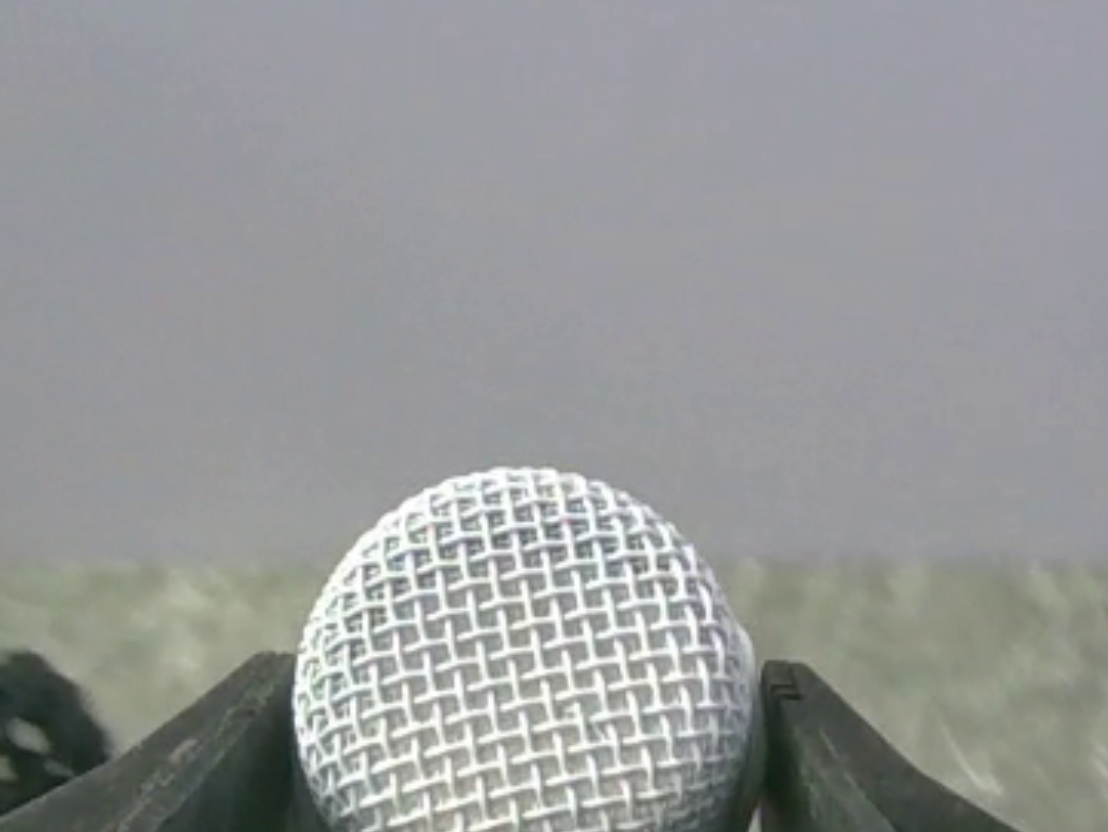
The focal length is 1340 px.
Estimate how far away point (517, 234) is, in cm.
62.7
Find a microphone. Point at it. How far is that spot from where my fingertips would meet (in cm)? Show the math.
Where the fingertips would meet: at (531, 687), depth: about 14.9 cm
Microphone: at (526, 661), depth: about 12.5 cm
Ahead = object depth - fingertip depth = 12.5 - 14.9 = -2.4 cm
Right of the fingertips: about 0.0 cm
Down from the fingertips: about -0.5 cm
Total distance = sqrt(ahead^2 + right^2 + down^2) = sqrt((-2.4)^2 + 0.0^2 + (-0.5)^2) = 2.5 cm
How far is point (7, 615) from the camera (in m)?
0.841
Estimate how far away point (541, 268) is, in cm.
64.0
